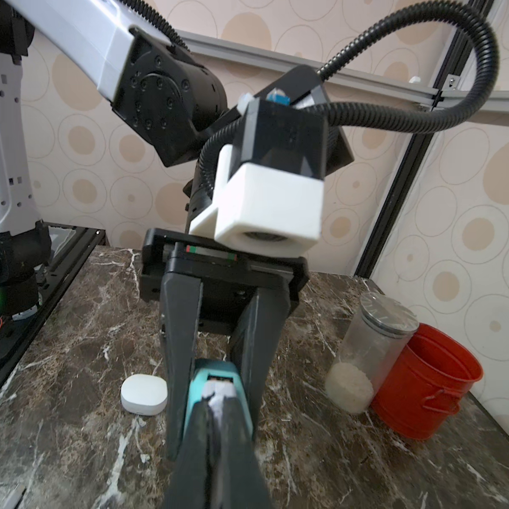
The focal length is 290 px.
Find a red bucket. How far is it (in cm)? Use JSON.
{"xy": [436, 380], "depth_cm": 34.7}
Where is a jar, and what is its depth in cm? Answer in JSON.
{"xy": [383, 327], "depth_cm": 34.3}
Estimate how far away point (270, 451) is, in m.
0.345
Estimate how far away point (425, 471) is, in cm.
35.6
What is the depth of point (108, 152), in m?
0.662
